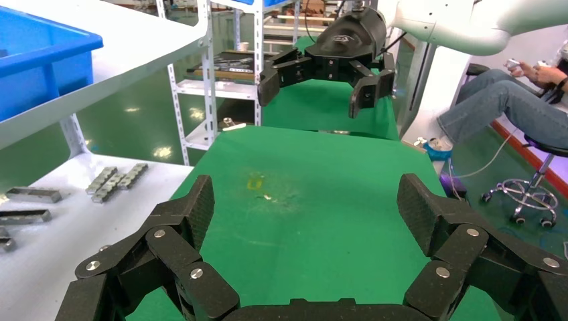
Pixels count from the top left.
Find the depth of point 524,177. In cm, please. 215.5
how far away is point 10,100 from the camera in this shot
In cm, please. 28.8
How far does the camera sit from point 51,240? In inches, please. 24.4
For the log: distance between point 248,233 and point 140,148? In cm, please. 195.4
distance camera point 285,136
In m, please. 0.831
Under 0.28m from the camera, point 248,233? No.
